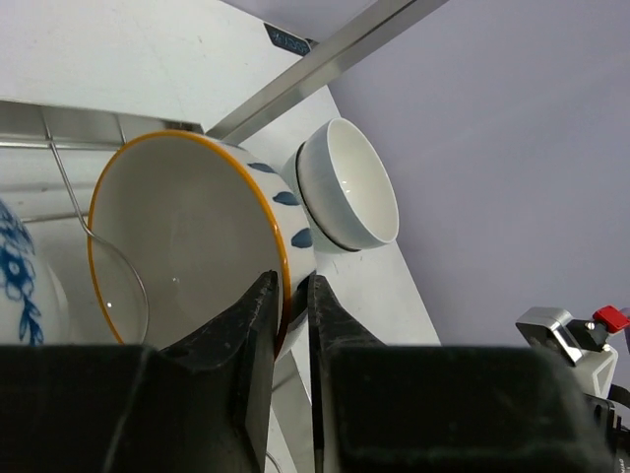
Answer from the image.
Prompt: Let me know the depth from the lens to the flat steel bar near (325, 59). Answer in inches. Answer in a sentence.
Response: Seen from the camera, the flat steel bar near (325, 59) lies at a depth of 7 inches.

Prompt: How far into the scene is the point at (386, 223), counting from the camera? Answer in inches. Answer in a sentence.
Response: From the lens, the point at (386, 223) is about 14 inches away.

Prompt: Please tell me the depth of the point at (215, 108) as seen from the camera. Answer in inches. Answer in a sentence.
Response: Measured from the camera, the point at (215, 108) is 14 inches away.

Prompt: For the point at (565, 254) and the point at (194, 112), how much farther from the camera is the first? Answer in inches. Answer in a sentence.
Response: The difference in camera distance, the point at (565, 254) minus the point at (194, 112), is 7 inches.

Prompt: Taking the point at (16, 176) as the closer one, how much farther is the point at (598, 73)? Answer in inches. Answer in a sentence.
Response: The depth offset of the point at (598, 73) relative to the point at (16, 176) is 10 inches.

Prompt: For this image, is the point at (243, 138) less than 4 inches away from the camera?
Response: No

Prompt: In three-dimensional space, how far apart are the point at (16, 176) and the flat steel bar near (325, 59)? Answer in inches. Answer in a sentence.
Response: Going straight from the point at (16, 176) to the flat steel bar near (325, 59) covers 7 inches.

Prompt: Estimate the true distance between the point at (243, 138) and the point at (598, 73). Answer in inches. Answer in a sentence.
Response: From the point at (243, 138) to the point at (598, 73) it is 19 inches.

